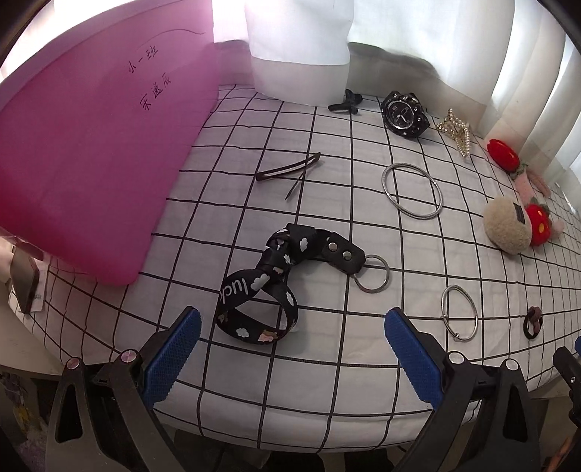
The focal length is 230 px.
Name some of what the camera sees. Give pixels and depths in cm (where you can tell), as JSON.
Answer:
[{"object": "key ring", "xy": [262, 289]}, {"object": "hairpin", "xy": [289, 168], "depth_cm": 21.4}, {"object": "black watch", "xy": [403, 113], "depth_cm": 23.5}, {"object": "pink bin", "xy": [88, 158]}, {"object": "white checked cloth", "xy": [330, 370], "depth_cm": 14.1}]

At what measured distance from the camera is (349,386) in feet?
0.442

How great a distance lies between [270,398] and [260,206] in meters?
0.159

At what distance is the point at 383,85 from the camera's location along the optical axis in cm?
29.2

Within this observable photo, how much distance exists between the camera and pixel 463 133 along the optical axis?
244 millimetres

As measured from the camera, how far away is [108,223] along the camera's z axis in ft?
0.406

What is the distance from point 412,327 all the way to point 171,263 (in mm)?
185

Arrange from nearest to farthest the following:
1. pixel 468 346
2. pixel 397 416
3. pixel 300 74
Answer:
pixel 397 416 → pixel 468 346 → pixel 300 74

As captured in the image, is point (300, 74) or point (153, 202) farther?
point (300, 74)

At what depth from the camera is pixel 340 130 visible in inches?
10.10

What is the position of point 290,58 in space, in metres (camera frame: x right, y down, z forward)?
(-0.001, -0.225, 0.224)

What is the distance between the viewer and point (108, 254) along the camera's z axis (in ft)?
0.425

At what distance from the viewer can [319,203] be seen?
20.6 centimetres

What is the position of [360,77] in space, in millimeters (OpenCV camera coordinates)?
(109, -252, 285)

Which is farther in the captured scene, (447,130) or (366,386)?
(447,130)

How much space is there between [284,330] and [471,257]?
7.75 inches

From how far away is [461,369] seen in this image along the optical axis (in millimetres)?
53

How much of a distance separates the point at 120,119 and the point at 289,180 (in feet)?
0.528
